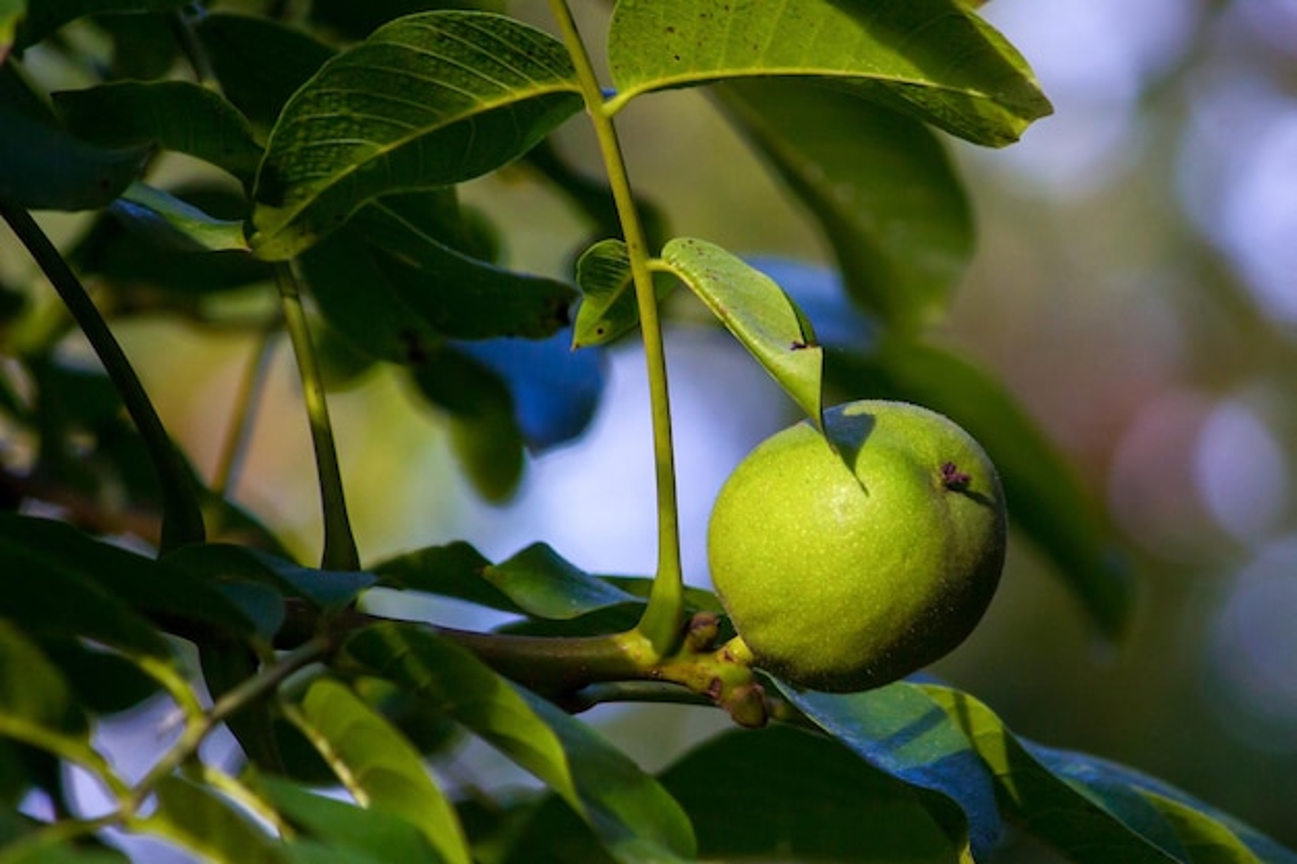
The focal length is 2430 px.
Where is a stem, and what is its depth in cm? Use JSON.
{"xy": [320, 429], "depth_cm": 42.4}
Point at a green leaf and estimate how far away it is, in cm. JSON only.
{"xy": [407, 121], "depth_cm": 38.9}
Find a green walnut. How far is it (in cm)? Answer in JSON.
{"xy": [858, 545], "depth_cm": 37.3}
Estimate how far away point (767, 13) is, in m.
0.379
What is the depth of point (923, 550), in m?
0.374
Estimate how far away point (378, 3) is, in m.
0.506
